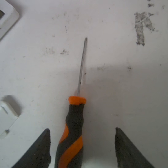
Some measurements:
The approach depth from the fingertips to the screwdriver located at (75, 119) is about 0.01 m.
